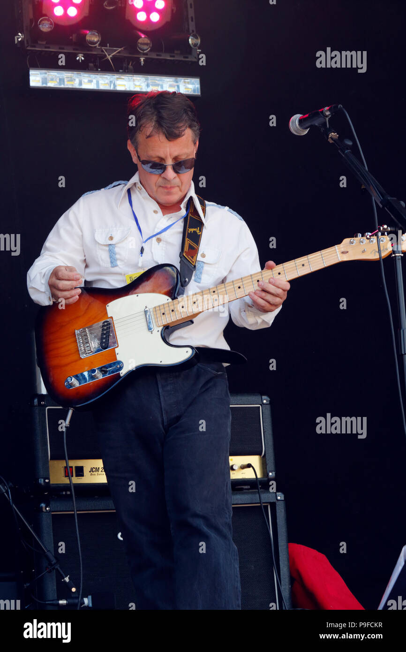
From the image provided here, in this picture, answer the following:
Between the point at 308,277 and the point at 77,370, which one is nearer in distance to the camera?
the point at 77,370

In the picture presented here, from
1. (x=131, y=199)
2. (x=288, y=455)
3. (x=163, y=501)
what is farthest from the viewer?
(x=288, y=455)

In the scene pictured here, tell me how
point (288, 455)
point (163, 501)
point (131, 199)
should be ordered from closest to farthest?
1. point (163, 501)
2. point (131, 199)
3. point (288, 455)

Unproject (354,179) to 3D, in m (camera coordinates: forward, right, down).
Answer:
(3.89, 0.86, -0.83)

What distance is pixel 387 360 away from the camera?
382cm

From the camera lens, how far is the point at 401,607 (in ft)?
6.68

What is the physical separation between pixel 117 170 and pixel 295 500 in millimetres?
2065

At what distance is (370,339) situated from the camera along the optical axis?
3.84m

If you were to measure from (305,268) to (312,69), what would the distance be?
196 cm

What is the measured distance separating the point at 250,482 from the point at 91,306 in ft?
3.39

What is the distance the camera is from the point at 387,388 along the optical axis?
3797 mm

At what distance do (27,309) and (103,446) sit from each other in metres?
1.59

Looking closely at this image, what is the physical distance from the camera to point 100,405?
2.35 meters

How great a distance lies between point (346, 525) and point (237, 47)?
274 cm

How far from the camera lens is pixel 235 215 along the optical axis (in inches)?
108

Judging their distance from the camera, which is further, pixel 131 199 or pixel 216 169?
pixel 216 169

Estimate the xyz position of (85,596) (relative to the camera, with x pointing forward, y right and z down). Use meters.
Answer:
(2.62, -0.45, 1.03)

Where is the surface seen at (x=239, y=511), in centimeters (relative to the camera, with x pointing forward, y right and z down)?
(283, 15, 76)

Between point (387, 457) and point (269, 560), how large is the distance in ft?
4.10

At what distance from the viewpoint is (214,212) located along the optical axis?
2686 millimetres

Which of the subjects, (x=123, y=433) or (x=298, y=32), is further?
(x=298, y=32)

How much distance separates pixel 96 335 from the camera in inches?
96.7

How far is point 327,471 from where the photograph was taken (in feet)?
12.3
